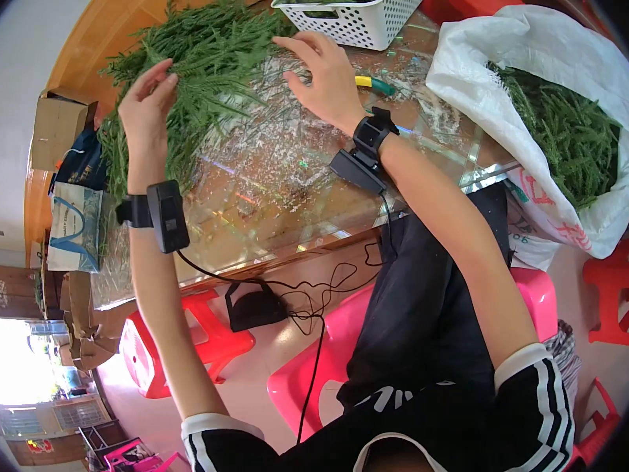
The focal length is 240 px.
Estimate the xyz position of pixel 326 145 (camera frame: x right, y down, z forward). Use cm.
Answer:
(1.8, -12.8, 32.8)

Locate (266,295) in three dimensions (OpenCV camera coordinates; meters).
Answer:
(-0.191, 0.240, 0.934)

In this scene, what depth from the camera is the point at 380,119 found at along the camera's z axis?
0.23m

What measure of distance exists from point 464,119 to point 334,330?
0.48m

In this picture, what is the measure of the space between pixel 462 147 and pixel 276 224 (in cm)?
28.0

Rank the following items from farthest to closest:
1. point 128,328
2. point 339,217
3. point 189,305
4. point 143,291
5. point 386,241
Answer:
1. point 189,305
2. point 128,328
3. point 386,241
4. point 339,217
5. point 143,291

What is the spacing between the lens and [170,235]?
0.20 meters

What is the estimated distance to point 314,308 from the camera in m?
0.84

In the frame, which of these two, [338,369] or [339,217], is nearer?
[339,217]

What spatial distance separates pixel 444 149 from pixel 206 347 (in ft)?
3.10

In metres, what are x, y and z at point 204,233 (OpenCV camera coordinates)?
(-0.199, -0.004, 0.405)

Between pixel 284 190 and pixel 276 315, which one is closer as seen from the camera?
pixel 284 190

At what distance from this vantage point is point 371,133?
0.23 metres

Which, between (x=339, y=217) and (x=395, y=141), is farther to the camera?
(x=339, y=217)

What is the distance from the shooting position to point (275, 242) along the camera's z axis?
35.0cm

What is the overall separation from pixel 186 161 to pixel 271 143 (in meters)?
0.22

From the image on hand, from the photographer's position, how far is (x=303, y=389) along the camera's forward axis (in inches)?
14.46

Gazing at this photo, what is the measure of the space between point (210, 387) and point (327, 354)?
33.1cm

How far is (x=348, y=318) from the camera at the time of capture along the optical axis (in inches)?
20.02

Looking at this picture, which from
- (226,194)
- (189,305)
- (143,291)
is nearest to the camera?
(143,291)

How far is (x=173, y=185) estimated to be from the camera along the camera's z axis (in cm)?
19.9

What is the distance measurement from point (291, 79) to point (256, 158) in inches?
6.40

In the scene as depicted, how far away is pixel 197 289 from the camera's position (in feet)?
3.27
